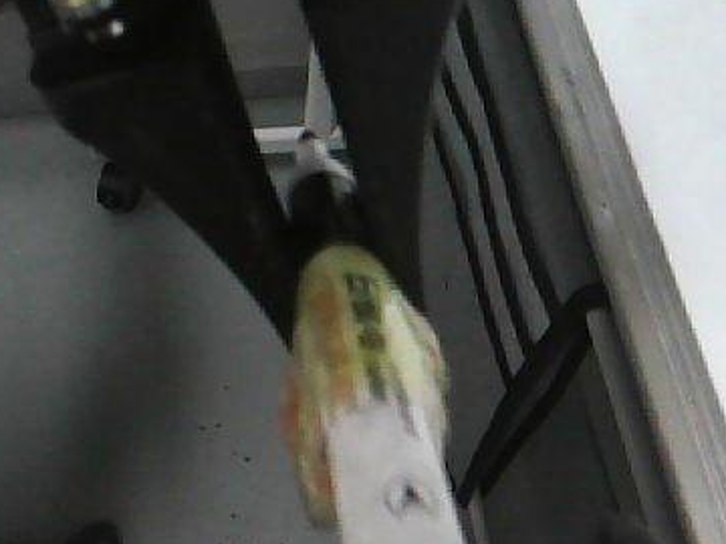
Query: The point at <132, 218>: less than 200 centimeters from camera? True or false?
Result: true
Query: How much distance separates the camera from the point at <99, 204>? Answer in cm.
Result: About 131.0 centimeters.
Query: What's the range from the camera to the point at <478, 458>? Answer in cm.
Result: About 59.7 centimeters from the camera.
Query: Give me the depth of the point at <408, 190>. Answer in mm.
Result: Roughly 156 millimeters.
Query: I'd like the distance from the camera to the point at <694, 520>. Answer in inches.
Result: Roughly 10.4 inches from the viewpoint.
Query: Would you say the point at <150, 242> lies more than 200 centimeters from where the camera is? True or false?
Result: false
